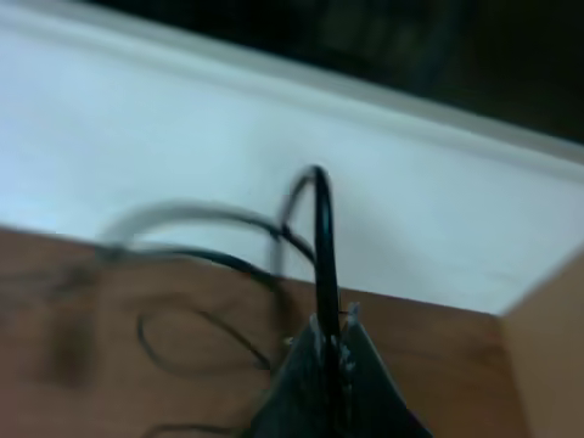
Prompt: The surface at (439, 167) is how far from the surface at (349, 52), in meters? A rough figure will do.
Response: Best guess: 0.19 m.

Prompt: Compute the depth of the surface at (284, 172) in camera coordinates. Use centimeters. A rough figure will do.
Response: Roughly 54 cm.

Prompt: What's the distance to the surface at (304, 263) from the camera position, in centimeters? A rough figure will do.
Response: About 69 cm from the camera.

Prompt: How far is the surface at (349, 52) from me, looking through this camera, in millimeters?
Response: Looks like 480 mm.

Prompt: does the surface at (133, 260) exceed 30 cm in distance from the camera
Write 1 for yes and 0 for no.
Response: 1

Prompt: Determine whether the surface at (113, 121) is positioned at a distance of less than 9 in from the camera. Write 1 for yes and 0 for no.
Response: 0

